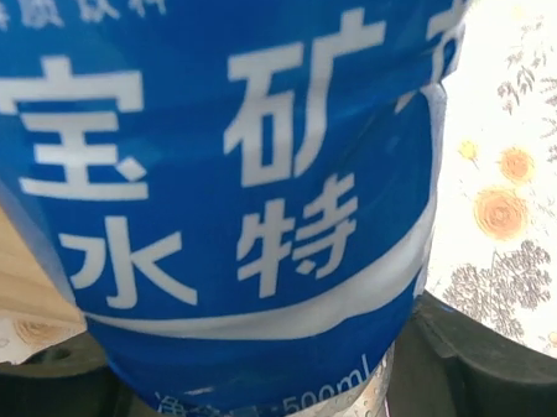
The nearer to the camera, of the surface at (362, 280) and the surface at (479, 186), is the surface at (362, 280).
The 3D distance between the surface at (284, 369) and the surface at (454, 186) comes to 31.2 centimetres.
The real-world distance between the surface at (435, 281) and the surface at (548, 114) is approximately 16.5 centimetres.
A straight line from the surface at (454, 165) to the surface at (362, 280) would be 31.5 centimetres long.
